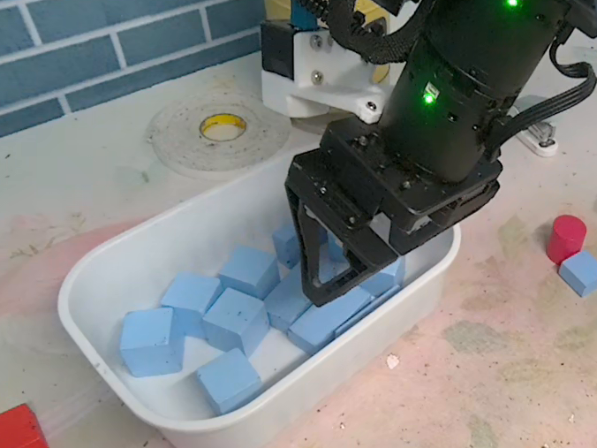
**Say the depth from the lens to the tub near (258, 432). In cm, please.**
37.2 cm

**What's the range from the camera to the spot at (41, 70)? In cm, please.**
66.2 cm

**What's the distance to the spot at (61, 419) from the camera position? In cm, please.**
43.2 cm

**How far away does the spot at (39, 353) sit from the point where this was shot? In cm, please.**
47.0 cm

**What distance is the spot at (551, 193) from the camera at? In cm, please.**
53.0 cm

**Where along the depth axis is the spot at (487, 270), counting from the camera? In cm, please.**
47.3 cm

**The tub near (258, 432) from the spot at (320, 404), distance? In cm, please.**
5.3 cm

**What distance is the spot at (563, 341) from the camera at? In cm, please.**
41.6 cm

